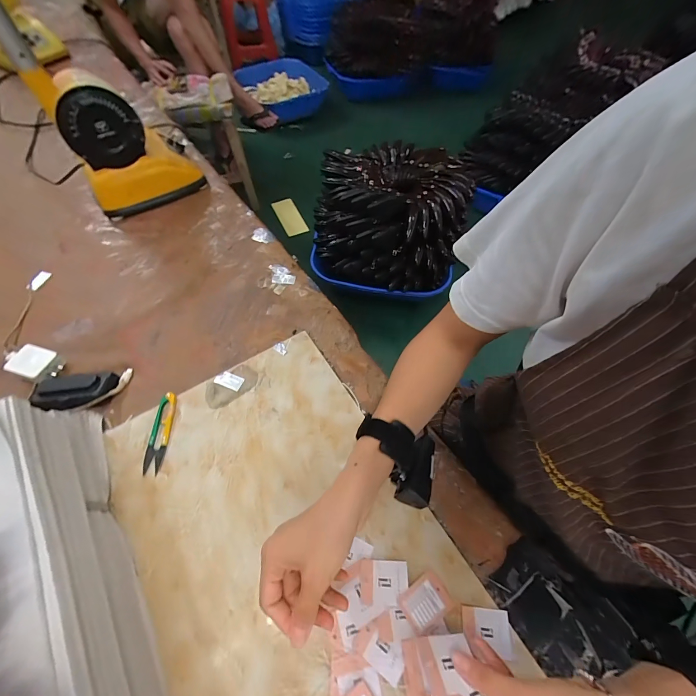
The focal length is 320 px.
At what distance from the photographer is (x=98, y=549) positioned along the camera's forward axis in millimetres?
325

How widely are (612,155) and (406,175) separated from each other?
1.184 m

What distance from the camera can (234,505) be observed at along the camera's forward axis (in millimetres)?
379

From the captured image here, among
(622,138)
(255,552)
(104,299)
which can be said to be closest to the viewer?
(622,138)

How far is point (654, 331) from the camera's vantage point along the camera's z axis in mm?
183

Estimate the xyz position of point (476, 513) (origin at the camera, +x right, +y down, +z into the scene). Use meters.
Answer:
(0.154, 0.198, 0.388)

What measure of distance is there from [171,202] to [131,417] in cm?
49.4

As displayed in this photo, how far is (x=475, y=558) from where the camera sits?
0.367m

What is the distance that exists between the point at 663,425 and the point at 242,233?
0.657m

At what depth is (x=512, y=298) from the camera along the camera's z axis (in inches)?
10.54

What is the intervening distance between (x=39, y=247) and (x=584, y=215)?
2.776 feet

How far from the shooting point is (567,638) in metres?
0.336

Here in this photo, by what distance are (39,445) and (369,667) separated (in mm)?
388

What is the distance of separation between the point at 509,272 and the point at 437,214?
0.987 m

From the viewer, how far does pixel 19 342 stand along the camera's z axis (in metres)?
0.504

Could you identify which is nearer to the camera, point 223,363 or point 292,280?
point 223,363

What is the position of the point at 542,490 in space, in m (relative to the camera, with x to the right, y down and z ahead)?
(0.201, 0.147, 0.335)

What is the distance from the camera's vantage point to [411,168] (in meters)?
1.218

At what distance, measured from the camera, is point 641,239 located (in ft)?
0.581

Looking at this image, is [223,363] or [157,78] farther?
[157,78]

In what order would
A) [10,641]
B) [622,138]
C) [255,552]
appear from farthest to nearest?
[255,552], [10,641], [622,138]

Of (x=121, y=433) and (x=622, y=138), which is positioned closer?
(x=622, y=138)

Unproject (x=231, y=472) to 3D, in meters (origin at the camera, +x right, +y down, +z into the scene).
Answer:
(-0.144, 0.153, 0.398)
